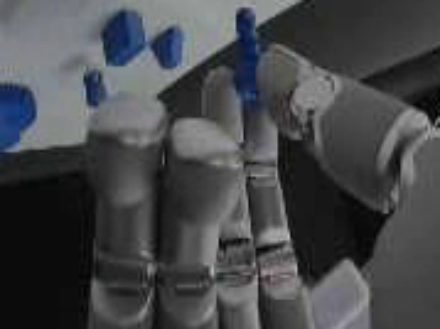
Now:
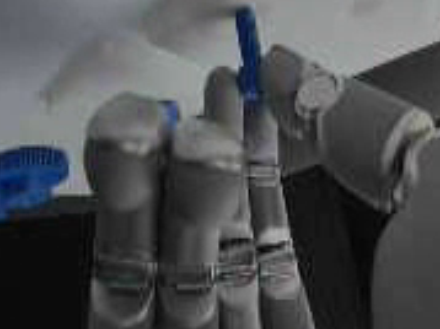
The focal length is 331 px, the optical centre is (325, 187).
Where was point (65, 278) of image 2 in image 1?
[49, 243]
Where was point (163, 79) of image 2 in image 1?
out of view
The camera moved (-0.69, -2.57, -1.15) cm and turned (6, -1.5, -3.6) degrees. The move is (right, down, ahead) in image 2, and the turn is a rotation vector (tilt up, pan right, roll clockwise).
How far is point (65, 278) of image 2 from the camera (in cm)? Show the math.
In image 1: (49, 243)
Lens distortion: too large to triangulate
Depth: about 35.5 cm
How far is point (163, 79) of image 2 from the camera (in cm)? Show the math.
In image 1: out of view, so can't triangulate
Depth: about 15.1 cm
